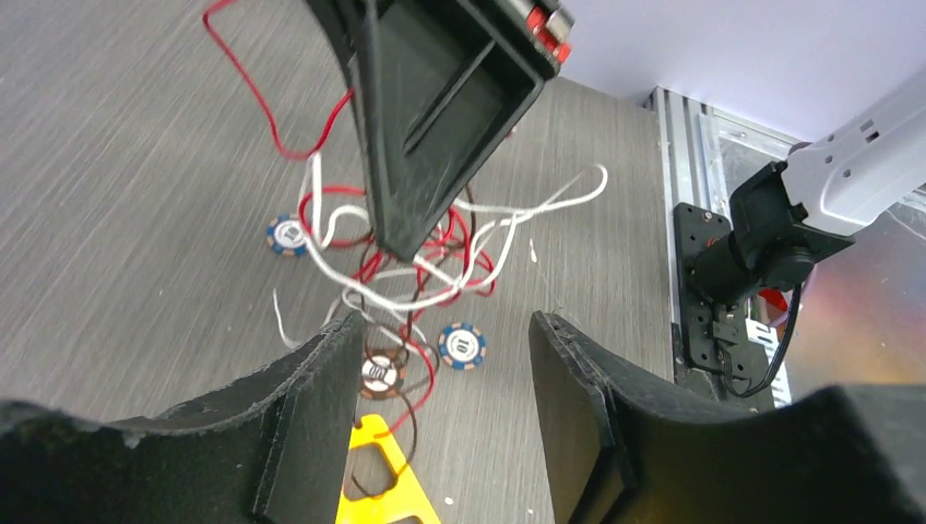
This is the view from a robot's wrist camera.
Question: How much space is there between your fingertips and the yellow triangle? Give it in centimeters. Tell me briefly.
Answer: The yellow triangle lies roughly 21.8 centimetres from the fingertips.

